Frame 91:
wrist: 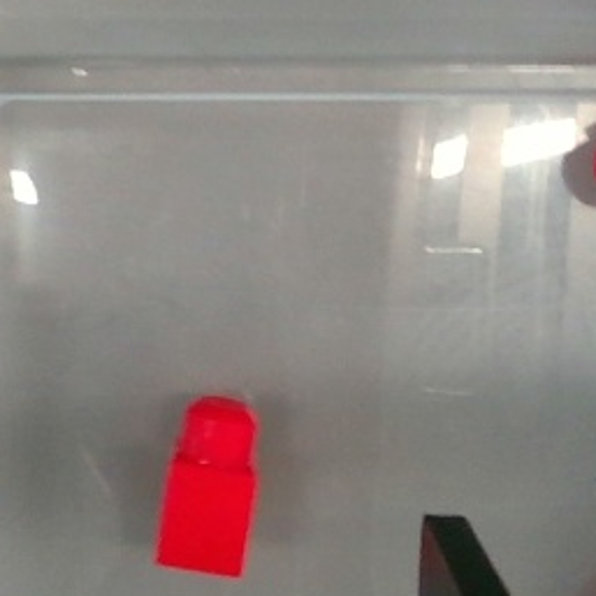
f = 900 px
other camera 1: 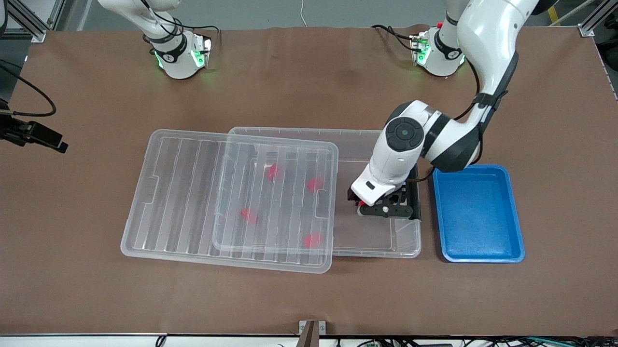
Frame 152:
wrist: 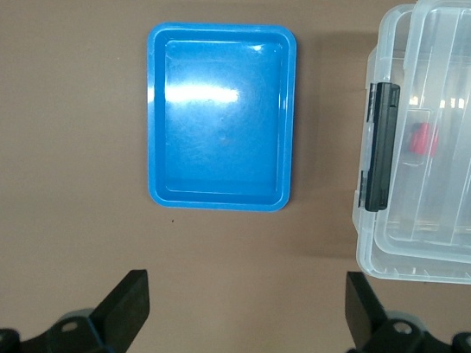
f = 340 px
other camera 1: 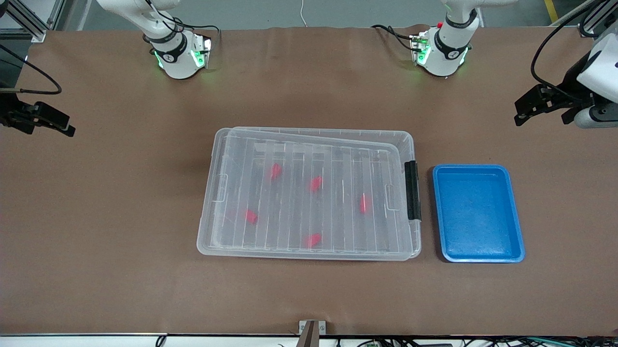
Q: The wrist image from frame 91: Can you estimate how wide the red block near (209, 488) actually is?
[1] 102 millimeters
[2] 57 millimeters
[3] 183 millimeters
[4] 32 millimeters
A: 4
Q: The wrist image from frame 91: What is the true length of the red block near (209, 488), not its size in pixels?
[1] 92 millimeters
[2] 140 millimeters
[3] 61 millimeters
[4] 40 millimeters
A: 3
